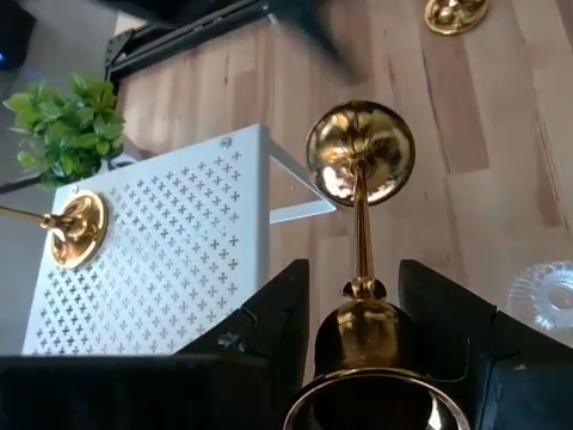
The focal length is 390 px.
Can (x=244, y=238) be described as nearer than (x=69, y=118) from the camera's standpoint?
Yes

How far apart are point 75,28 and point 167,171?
10.480 ft

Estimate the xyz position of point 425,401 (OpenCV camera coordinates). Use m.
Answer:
(0.026, 0.035, 0.070)

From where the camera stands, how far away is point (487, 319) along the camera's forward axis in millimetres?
68

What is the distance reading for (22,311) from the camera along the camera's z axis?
2.111 m

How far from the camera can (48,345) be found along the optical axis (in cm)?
32.1

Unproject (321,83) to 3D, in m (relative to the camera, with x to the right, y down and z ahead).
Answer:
(0.044, -0.162, 0.473)

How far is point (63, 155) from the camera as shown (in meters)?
0.474

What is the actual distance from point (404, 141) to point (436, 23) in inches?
10.69

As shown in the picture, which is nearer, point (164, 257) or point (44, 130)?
point (164, 257)

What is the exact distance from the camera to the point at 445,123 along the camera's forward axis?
0.377 m

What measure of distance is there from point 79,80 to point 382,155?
1.466 ft

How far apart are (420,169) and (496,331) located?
333 millimetres

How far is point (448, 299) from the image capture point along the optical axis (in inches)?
3.06

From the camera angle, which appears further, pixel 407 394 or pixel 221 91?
pixel 221 91

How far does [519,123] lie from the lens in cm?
34.1

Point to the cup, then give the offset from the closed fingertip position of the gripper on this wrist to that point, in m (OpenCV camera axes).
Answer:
(361,313), offset (-0.004, 0.001, -0.028)

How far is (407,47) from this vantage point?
16.85 inches

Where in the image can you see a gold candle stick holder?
(361, 239)
